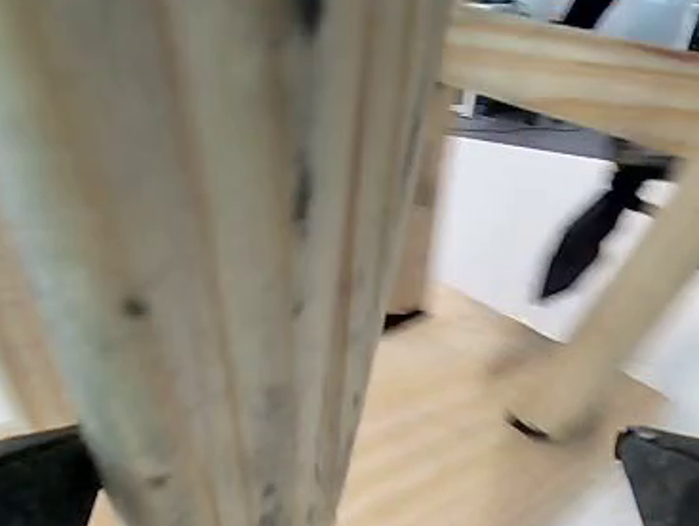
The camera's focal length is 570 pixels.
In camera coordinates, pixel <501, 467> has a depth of 20.7 centimeters.
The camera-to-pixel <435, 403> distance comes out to 24.2 centimeters.
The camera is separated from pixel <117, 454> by 7.3 centimeters.
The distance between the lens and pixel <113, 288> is 6.3 centimeters.
